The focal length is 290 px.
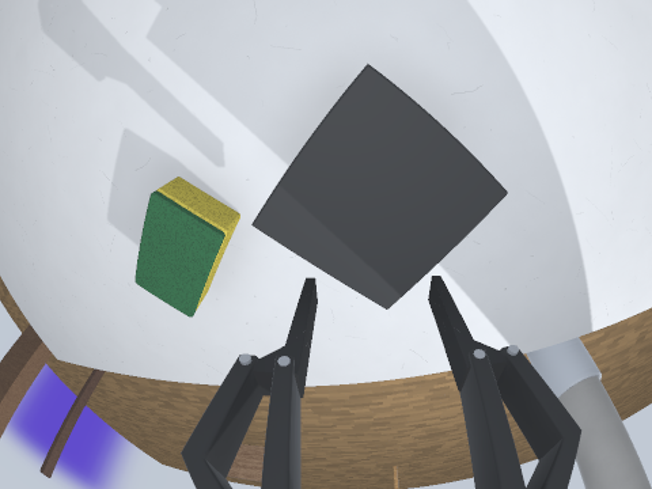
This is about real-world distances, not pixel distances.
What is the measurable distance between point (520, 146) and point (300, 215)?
151mm

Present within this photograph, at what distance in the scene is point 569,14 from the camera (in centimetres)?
9.7

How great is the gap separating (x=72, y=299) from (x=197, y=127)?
316mm

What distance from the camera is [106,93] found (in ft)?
0.519

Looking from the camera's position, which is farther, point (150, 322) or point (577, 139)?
point (150, 322)

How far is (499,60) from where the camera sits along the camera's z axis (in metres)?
0.127

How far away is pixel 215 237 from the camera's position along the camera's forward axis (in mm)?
168

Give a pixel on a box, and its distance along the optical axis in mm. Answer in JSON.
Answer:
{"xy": [378, 192], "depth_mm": 98}

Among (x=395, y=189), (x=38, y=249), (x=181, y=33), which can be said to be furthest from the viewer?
(x=38, y=249)

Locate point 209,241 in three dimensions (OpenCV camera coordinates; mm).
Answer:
(-71, -2, 170)

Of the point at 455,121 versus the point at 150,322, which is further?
the point at 150,322

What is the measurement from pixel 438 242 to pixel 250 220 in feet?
0.443

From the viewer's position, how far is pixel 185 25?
0.135 m

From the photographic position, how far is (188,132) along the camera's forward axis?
17.1 cm

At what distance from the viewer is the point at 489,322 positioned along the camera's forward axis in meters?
0.227

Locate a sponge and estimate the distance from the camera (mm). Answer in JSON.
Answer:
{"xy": [182, 243], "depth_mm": 173}

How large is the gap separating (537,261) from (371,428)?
2154 millimetres

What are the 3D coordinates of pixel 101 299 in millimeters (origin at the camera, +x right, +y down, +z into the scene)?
(-266, 63, 270)

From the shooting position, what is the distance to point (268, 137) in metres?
0.170
